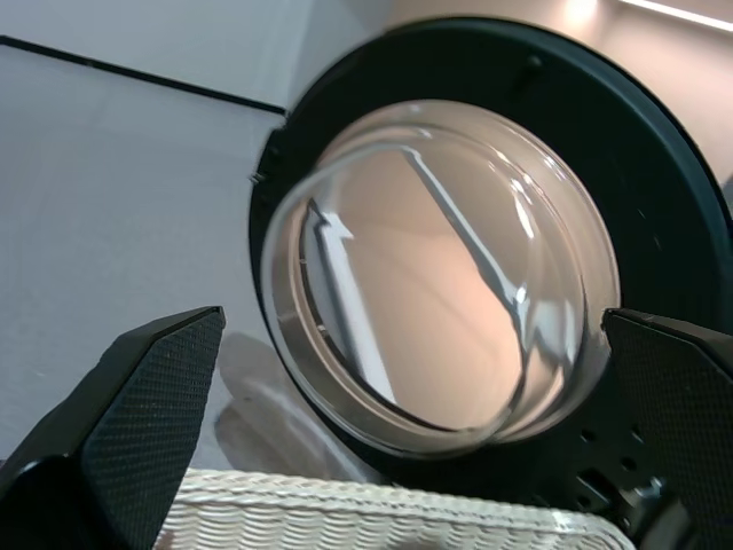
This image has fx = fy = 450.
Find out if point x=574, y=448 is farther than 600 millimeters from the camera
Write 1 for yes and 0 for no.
0
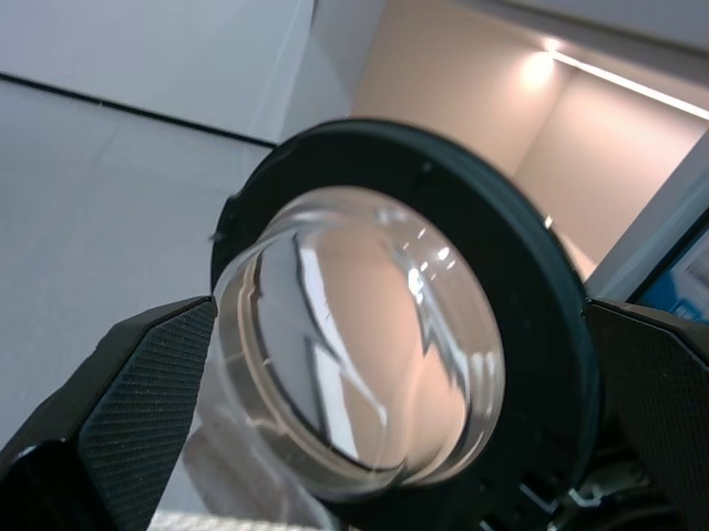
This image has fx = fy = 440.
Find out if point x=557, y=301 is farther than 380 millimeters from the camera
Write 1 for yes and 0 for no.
0
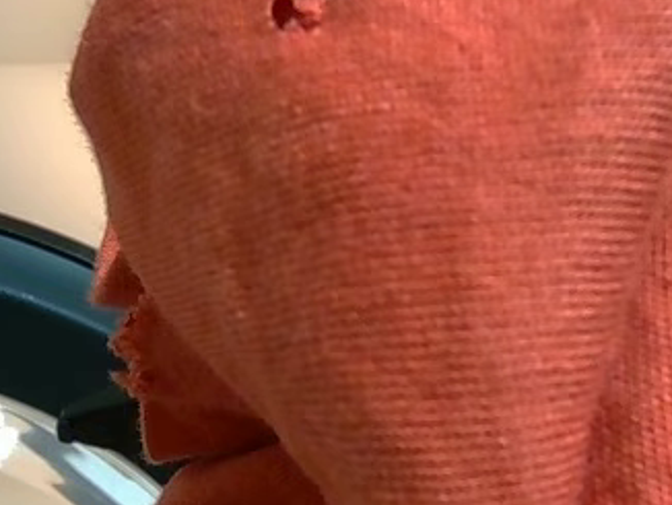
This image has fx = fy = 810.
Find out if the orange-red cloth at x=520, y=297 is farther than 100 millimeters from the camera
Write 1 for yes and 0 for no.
0
